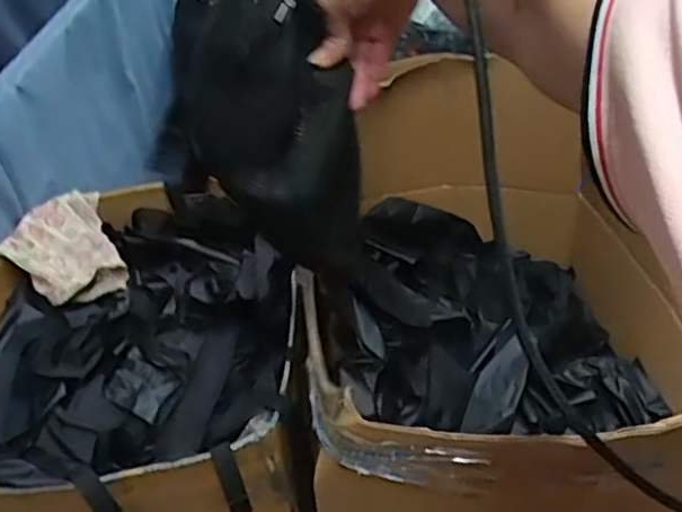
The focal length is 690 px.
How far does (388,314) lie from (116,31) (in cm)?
76.3

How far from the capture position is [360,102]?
56.5cm

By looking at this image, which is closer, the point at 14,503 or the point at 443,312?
the point at 14,503

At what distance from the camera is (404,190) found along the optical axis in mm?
1190

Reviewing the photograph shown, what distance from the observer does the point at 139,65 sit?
56.92 inches

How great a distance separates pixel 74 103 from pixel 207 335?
53.0 cm

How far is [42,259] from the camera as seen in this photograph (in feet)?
3.10

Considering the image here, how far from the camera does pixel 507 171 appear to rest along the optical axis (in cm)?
113.9

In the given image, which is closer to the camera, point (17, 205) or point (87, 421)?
point (87, 421)

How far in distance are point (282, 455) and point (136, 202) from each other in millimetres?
488

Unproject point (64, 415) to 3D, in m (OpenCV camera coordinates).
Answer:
(-0.331, 0.192, 0.845)

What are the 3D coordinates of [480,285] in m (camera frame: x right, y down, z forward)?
(0.250, 0.053, 1.225)

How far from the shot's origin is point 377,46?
549mm

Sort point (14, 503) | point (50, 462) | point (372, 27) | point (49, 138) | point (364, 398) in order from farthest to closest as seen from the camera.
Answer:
point (49, 138), point (364, 398), point (50, 462), point (14, 503), point (372, 27)

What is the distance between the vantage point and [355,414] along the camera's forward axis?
0.56 m

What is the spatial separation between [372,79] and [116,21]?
3.040ft

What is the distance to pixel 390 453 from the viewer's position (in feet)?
1.86

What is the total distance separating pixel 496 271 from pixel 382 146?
1.040 feet

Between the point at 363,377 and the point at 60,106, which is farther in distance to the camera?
the point at 60,106

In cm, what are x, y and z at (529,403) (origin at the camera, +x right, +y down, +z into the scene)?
(27.2, 21.2, 98.5)

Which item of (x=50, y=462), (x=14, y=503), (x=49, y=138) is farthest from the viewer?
(x=49, y=138)

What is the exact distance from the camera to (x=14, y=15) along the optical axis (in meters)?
1.76

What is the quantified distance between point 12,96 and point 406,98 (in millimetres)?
553
